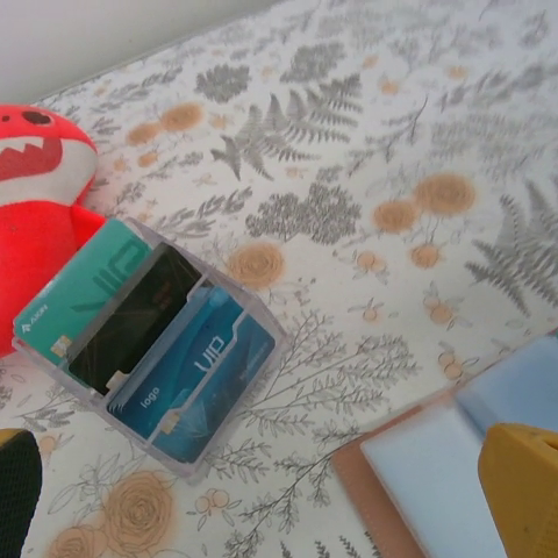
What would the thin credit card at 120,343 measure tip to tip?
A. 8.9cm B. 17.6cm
A.
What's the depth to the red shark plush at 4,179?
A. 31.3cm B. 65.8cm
A.
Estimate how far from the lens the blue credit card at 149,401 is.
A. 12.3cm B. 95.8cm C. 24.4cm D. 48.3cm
C.
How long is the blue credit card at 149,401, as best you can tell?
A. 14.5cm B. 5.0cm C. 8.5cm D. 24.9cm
C.
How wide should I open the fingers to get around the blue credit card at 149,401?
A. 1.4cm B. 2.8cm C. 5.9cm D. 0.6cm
C.
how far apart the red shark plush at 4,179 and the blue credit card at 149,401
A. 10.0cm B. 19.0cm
B.
